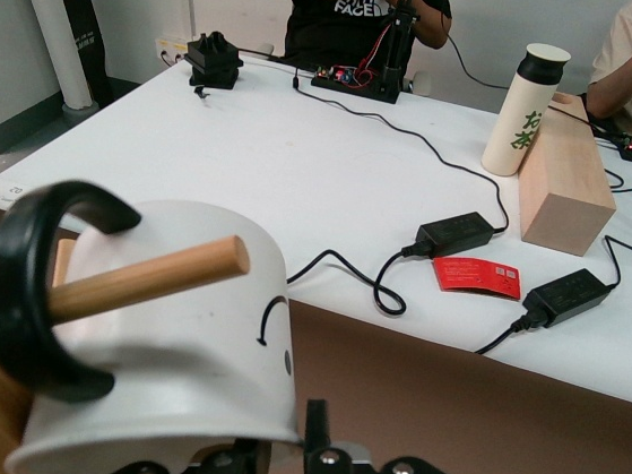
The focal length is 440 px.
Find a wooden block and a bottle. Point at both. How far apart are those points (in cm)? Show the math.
Wooden block: at (561, 177), depth ≈ 63.6 cm
Bottle: at (526, 109), depth ≈ 70.8 cm
Offset across the image ≈ 12.5 cm
Depth offset = 70.8 − 63.6 = 7.2 cm
Distance = √(offset across the image² + depth offset²) = √(12.5² + 7.2²) = 14.4 cm
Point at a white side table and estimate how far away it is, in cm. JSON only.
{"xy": [289, 153], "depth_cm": 77.3}
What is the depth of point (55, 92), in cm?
199.7
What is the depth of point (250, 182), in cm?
70.0
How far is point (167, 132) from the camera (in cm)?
78.2
